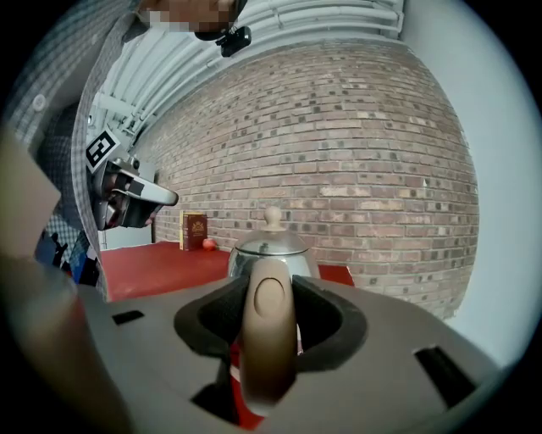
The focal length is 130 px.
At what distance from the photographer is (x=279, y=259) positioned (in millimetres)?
114

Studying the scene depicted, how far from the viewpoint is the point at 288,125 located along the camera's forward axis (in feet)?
2.016

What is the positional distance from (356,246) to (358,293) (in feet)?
1.795

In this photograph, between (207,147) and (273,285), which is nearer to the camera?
(273,285)

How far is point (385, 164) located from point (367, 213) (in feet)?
0.808

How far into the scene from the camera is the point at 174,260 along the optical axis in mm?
503

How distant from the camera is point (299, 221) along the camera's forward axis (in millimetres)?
593

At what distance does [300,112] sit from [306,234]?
660 millimetres

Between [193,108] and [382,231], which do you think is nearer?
[382,231]

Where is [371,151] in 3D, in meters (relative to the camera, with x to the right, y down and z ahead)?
(0.466, -0.294, 0.466)

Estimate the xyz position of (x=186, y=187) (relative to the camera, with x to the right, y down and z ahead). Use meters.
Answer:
(-0.679, -0.218, 0.911)

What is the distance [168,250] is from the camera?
24.72 inches

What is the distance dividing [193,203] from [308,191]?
2.669ft

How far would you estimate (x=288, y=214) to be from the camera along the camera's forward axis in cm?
61.4

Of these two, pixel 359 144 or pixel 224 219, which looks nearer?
pixel 359 144

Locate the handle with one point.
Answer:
(269,326)

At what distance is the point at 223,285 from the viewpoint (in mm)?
80

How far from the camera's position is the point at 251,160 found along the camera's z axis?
2.275ft
